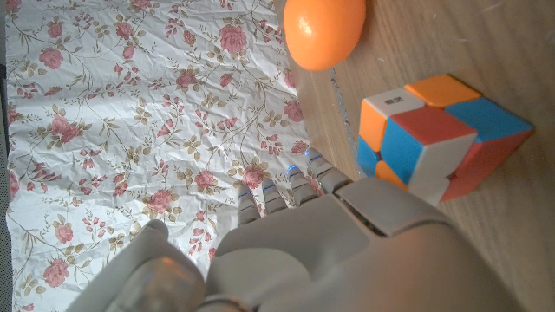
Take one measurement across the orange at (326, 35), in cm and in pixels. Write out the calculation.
True size: about 6.7 cm
Edge pixels: (285, 35), (361, 35)
Size in the image = 361 - 285 = 76 px
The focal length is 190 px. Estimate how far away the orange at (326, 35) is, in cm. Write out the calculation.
Distance = focal length * true size / size in the image = 190 * 6.7 / 76 = 16.8 cm
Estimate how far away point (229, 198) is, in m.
0.50
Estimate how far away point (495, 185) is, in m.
0.11
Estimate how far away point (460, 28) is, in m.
0.10
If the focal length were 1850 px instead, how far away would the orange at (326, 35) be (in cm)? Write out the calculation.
Distance = focal length * true size / size in the image = 1850 * 6.7 / 76 = 163.1 cm
